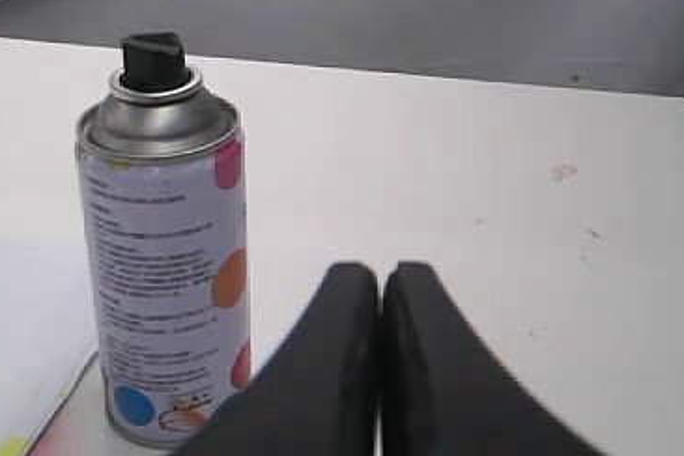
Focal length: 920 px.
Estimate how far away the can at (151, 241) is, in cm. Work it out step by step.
True span ≈ 5.9 cm
Endpoints: (86, 244), (245, 237)
Apparent span = √((245 - 86)² + (244 - 237)²) = 159 px
Depth = focal length × true span / apparent span = 920 × 5.9 / 159 = 34.1 cm
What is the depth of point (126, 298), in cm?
34.4
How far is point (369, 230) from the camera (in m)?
0.514
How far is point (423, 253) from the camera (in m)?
0.497
